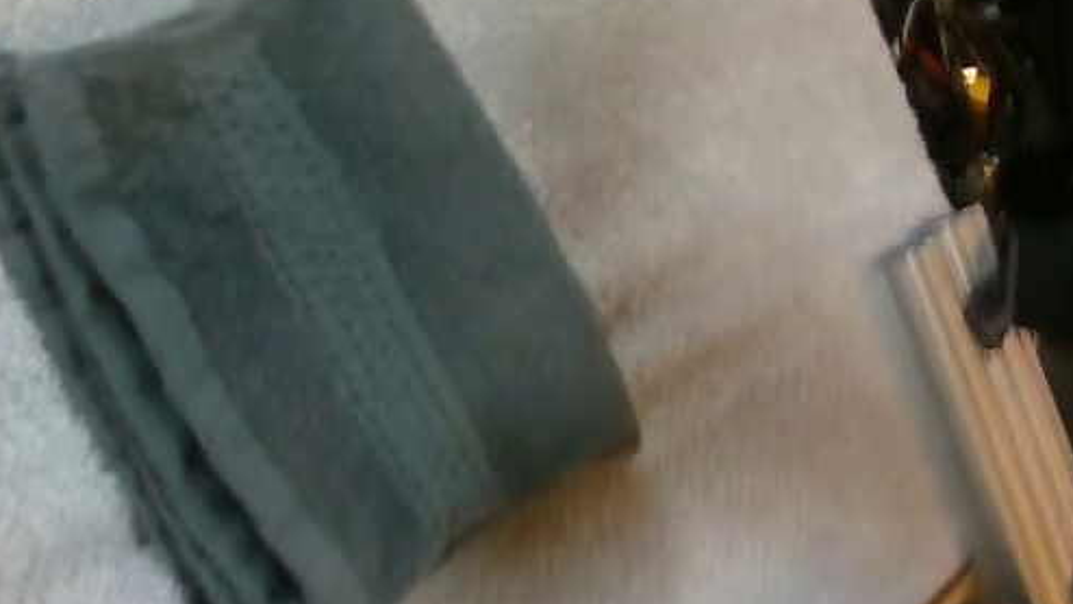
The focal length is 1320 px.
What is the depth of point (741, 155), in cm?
46.1
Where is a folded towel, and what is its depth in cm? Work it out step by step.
Location: (287, 333)
Opposite edges: (152, 25), (443, 554)
Size in pixels = sqrt((443 - 152)^2 + (554 - 25)^2) = 604 px
Real size: about 14.0 cm
Depth = focal length * real size / size in pixels = 1320 * 14.0 / 604 = 30.6 cm
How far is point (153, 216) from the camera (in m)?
0.295
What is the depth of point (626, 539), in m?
0.391
